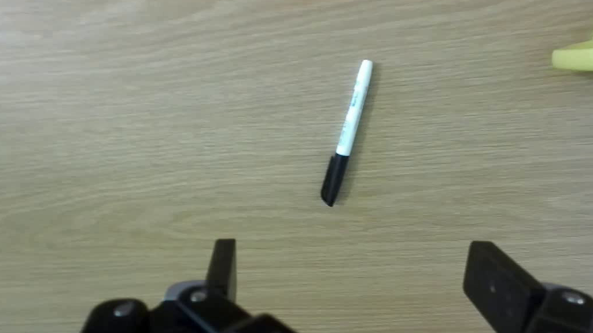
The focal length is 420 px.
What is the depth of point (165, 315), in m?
0.114
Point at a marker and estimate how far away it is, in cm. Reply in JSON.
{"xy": [349, 132], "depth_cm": 39.3}
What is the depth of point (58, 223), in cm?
43.0
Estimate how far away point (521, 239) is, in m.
0.442
